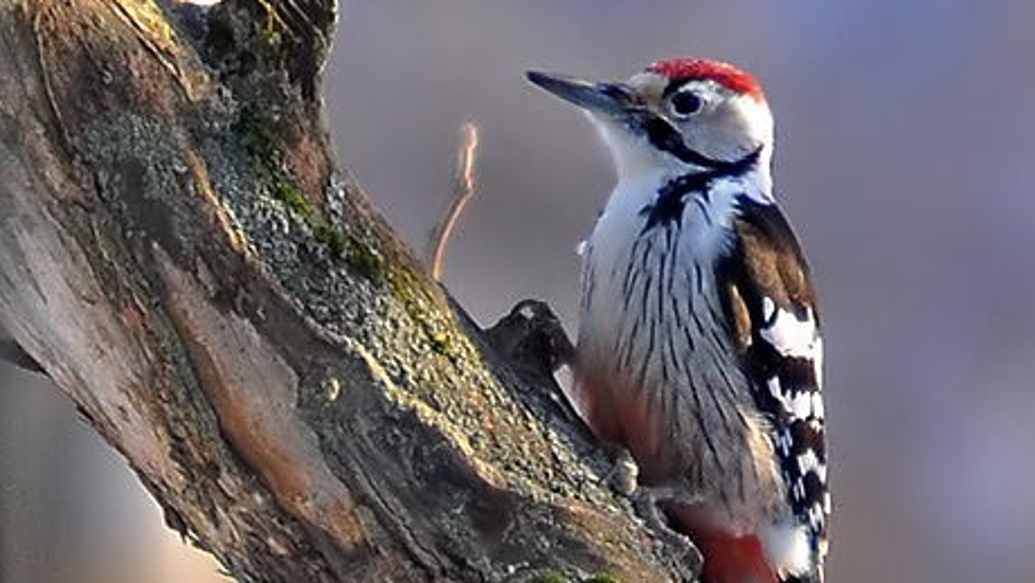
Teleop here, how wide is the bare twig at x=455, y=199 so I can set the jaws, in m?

Around 0.006m

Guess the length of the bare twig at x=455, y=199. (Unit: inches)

Around 1.7in

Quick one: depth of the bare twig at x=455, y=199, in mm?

Around 660mm

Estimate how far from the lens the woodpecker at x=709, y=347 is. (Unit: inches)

Around 29.6in

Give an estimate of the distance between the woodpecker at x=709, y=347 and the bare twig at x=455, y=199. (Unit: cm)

Around 12.5cm

